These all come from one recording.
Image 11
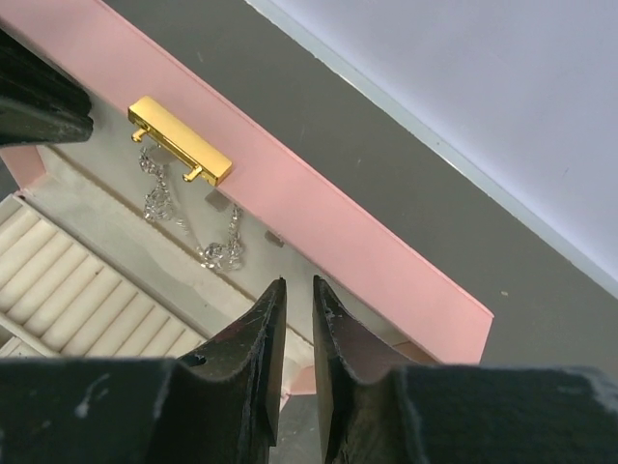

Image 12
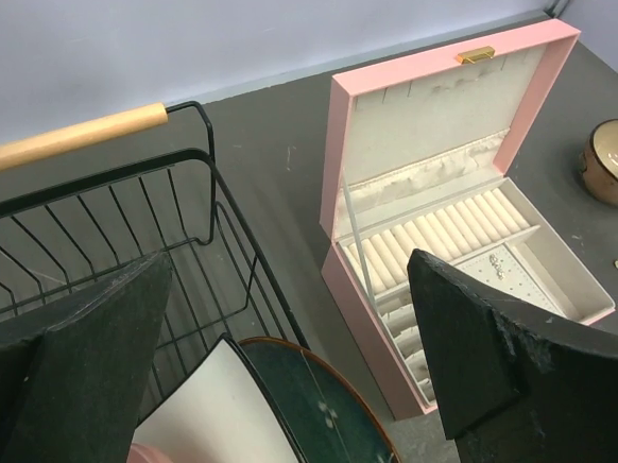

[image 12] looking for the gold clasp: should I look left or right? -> right
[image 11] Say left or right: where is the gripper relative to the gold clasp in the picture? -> right
